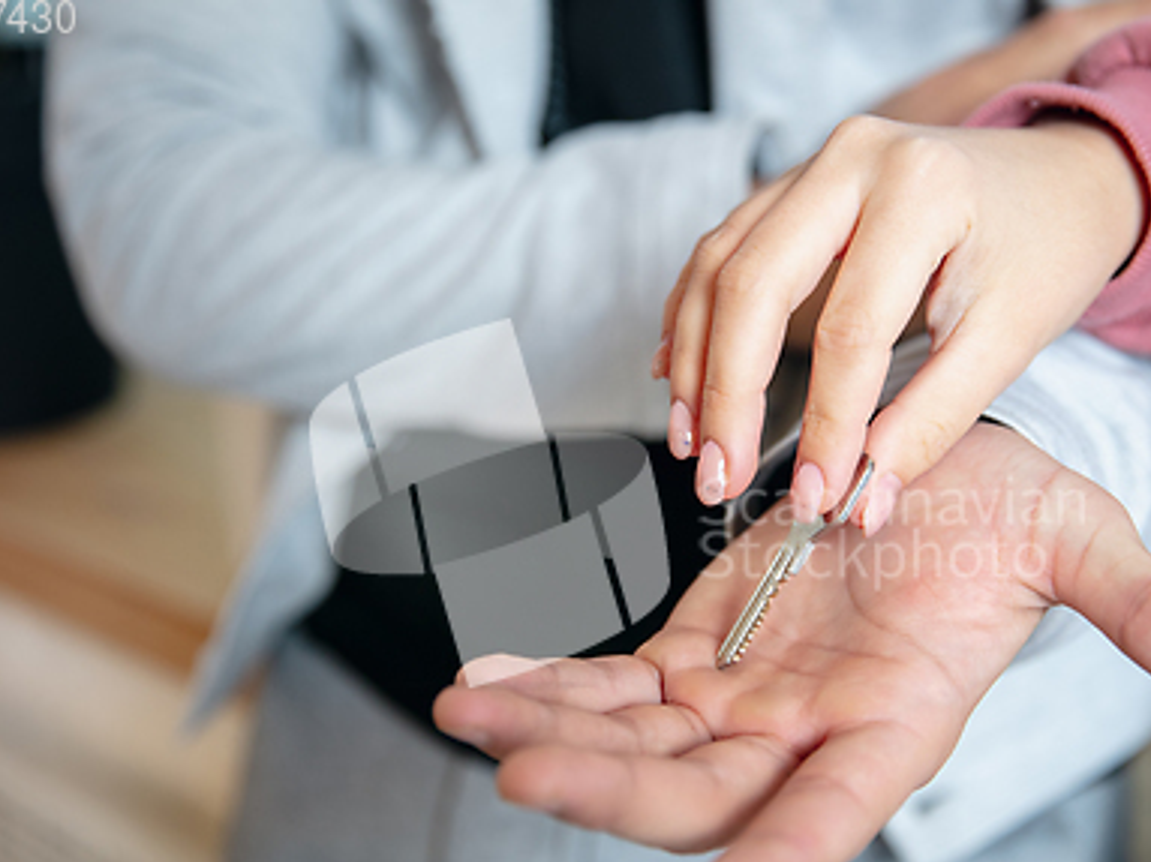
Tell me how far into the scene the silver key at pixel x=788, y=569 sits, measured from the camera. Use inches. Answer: 11 inches
